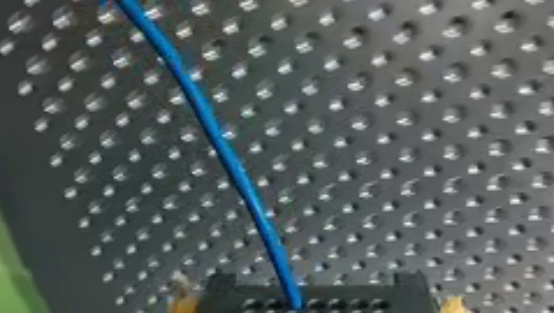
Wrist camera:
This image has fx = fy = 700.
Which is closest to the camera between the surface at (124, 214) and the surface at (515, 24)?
the surface at (515, 24)
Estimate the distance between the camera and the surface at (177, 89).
12.5in
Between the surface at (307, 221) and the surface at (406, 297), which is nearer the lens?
the surface at (406, 297)
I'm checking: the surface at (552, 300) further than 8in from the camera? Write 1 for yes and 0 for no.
1
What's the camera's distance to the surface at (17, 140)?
13.6in
